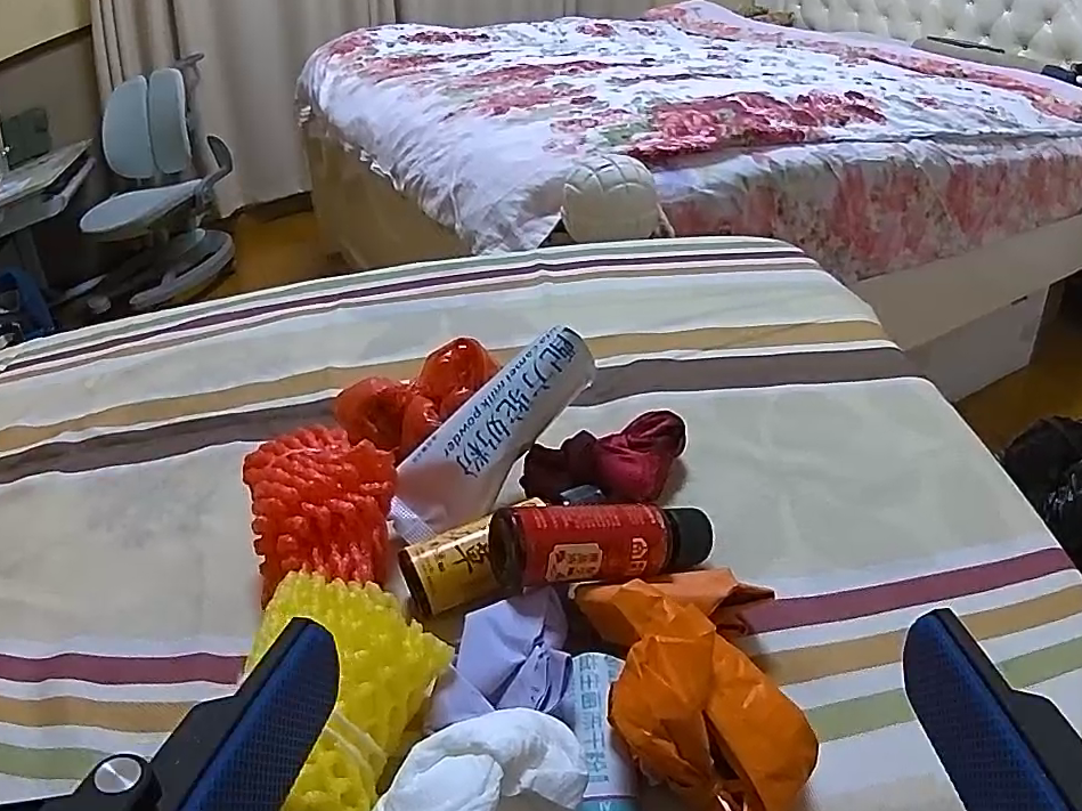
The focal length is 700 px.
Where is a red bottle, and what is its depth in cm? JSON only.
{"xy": [595, 543], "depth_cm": 20.1}
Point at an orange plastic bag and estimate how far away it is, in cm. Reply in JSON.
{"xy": [709, 713], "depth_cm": 15.1}
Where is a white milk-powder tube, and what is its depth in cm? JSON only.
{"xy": [493, 416], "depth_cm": 23.6}
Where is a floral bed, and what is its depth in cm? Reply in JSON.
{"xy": [700, 120], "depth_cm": 76.7}
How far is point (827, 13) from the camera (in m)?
2.346
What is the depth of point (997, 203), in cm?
103.5
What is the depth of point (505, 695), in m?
0.178
